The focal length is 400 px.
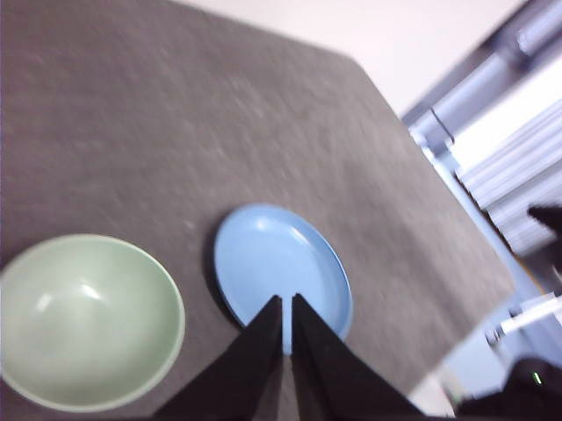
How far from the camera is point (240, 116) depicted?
0.66 metres

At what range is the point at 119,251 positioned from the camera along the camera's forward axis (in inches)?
13.66

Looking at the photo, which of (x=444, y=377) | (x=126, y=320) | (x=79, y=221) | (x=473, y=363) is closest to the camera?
(x=126, y=320)

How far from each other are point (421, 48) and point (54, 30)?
108.5 cm

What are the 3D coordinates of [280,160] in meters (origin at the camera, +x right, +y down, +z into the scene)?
(-0.012, -0.084, 0.656)

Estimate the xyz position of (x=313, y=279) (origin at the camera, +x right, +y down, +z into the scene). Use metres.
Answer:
(0.034, 0.091, 0.531)

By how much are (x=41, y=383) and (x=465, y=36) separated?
4.839ft

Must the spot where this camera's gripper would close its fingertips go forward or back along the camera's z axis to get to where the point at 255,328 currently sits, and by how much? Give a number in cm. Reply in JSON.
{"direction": "back", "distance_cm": 2.5}

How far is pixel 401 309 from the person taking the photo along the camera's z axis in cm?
62.4

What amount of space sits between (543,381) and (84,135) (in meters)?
0.59

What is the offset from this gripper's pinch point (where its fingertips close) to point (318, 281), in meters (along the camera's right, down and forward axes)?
(0.040, 0.065, 0.413)

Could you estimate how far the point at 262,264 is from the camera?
0.49 metres

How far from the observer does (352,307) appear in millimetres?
558

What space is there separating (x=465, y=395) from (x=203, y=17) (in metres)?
0.79

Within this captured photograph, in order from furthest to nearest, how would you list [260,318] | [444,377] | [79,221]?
[444,377] > [79,221] > [260,318]

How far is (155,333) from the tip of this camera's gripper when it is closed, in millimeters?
257

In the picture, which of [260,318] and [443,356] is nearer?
[260,318]

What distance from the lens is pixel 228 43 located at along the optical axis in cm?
77.3

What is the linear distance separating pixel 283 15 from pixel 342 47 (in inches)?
9.81

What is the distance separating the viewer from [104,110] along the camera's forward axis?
49.0 centimetres

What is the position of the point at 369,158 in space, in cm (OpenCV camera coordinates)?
(17.5, -11.4, 85.6)

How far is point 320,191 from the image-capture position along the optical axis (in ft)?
2.21

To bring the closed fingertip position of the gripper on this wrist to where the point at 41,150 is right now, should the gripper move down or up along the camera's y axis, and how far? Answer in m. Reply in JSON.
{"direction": "up", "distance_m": 0.092}

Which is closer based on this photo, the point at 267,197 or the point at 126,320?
the point at 126,320

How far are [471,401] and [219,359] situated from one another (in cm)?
58.2

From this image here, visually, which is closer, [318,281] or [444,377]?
[318,281]

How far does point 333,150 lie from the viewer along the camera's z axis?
782 millimetres
